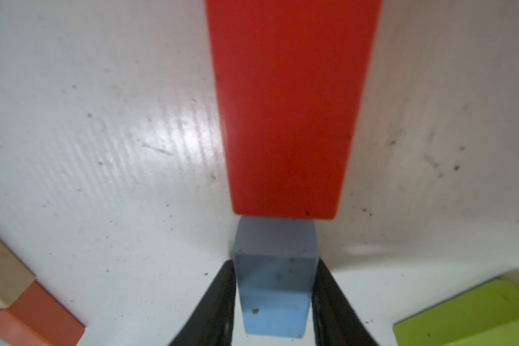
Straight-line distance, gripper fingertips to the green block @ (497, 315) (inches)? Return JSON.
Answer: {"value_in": 3.8}
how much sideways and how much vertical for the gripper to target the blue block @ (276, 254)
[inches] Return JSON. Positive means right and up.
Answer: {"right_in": 0.1, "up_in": 1.0}
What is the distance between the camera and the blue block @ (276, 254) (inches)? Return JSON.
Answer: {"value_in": 2.9}
